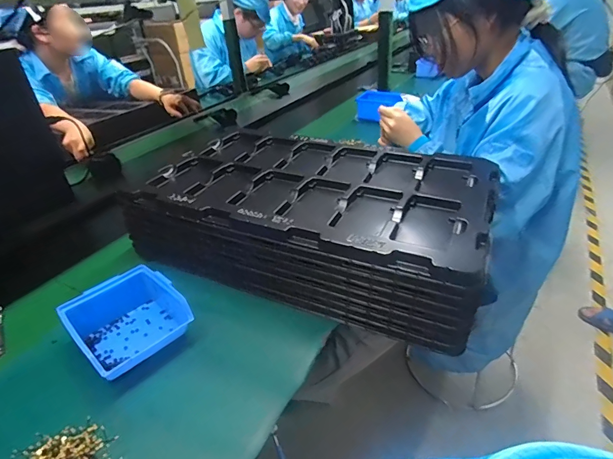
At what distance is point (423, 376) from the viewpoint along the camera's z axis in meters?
1.197

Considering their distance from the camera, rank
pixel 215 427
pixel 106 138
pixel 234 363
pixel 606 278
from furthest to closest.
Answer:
pixel 606 278, pixel 106 138, pixel 234 363, pixel 215 427

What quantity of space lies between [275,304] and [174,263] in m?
0.212

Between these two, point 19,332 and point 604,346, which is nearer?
point 19,332

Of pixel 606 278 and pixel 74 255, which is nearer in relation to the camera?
pixel 74 255

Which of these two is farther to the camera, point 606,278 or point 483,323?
point 606,278

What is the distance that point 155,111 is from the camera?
1.366 metres

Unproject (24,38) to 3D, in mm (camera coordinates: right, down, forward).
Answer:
(-950, -646, 1286)

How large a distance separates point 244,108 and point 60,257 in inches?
40.81

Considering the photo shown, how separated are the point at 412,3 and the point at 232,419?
76.9 centimetres

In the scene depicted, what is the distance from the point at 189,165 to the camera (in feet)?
2.347

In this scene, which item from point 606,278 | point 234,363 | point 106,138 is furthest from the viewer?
point 606,278

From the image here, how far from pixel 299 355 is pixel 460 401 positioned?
2.946 ft

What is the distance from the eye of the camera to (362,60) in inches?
92.23

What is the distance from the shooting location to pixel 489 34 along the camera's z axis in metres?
0.720

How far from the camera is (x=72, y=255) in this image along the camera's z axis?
1039mm

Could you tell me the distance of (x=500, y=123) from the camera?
0.709 m

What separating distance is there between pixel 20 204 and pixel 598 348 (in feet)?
5.718

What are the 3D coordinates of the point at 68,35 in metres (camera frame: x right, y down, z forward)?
(-0.858, -0.701, 1.375)

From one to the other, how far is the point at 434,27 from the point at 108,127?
3.376 ft

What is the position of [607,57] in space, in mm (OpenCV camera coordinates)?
(1514, -865, 1920)

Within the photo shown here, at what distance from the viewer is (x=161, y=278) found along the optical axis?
522 mm

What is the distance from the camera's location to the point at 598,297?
1430mm
